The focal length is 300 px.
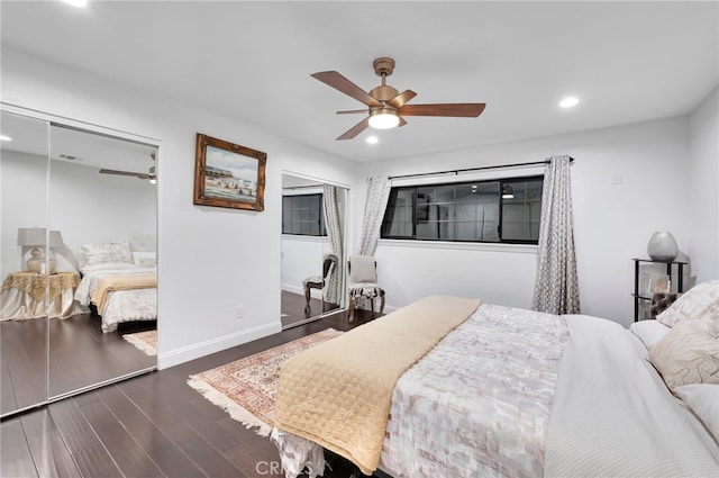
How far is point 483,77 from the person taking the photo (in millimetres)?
2330

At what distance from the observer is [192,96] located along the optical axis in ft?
9.11

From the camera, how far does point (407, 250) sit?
4.77 m

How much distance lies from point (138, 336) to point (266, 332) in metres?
1.31

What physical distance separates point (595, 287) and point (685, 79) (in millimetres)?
2110

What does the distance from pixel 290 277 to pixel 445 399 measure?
5304 millimetres

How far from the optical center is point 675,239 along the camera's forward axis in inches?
121

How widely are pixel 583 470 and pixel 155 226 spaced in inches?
132

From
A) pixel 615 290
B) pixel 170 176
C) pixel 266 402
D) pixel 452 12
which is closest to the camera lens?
pixel 452 12

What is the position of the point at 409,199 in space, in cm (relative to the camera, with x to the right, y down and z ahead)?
(82, -64, 492)

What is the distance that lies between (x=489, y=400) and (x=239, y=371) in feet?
7.47

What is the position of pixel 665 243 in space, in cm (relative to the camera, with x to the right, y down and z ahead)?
(289, 4, 284)

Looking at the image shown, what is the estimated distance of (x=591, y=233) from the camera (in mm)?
3445

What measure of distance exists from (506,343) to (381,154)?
11.4ft

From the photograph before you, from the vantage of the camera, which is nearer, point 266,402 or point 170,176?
point 266,402

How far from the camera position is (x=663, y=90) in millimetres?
2508

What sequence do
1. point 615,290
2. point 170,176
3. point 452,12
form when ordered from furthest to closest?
point 615,290
point 170,176
point 452,12

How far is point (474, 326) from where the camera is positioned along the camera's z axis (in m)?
2.27

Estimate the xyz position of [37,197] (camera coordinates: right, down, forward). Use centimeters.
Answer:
(-234, -30, 218)

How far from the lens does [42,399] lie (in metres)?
2.21

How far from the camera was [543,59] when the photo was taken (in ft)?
6.83

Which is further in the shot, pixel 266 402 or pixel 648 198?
pixel 648 198
